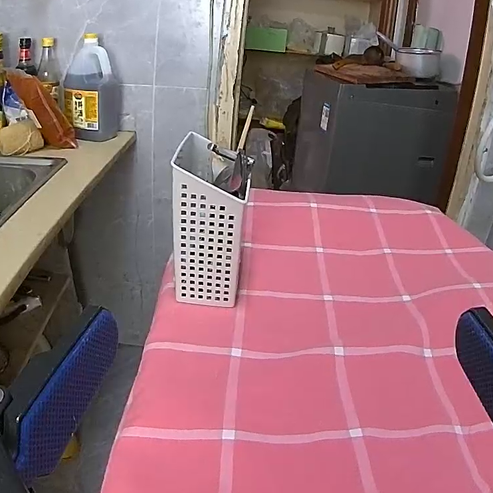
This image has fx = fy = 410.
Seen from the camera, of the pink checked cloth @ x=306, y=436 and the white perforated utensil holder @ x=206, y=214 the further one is the white perforated utensil holder.
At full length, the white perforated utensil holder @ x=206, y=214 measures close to 0.190 meters.
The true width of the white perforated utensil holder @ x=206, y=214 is 0.071 meters.
